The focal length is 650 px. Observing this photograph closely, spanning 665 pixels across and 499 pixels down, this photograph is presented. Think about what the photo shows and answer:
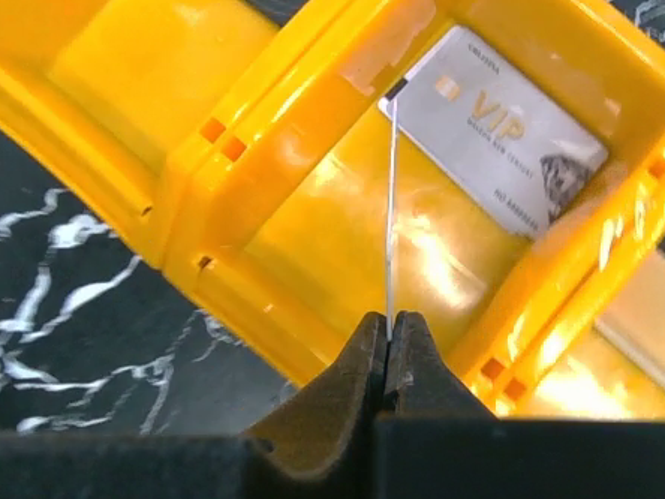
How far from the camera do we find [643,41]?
20.9 cm

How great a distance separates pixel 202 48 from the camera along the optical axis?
11.95 inches

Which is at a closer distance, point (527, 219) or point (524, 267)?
point (524, 267)

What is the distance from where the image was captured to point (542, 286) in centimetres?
20.6

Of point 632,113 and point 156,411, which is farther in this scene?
point 156,411

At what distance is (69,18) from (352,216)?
0.149m

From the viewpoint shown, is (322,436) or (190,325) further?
(190,325)

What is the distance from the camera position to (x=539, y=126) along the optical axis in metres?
0.282

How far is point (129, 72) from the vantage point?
0.306 meters

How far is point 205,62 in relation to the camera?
0.303 meters

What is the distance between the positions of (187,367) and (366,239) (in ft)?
0.317

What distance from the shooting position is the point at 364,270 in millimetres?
289

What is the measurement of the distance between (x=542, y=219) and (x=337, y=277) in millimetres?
95

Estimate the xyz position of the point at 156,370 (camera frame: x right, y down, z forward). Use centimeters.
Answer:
(-7.6, 5.3, 29.8)

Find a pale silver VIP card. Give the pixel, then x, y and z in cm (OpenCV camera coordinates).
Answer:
(509, 138), at (8.0, -5.0, 28.4)

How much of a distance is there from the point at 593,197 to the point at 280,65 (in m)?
0.125

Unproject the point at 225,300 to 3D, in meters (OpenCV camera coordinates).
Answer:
(-0.040, 0.019, 0.256)

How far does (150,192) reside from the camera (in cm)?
26.3
